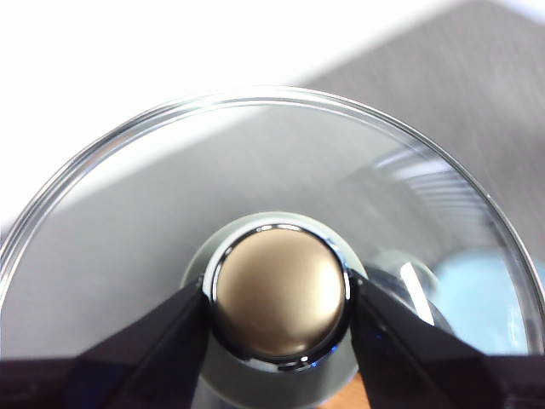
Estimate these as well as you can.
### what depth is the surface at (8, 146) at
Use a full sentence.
The surface at (8, 146) lies at roughly 59.7 cm from the camera.

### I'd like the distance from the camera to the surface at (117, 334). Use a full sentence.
In this image, the depth of the surface at (117, 334) is roughly 8.9 cm.

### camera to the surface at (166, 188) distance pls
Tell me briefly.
The scene depth at the surface at (166, 188) is 68.8 cm.

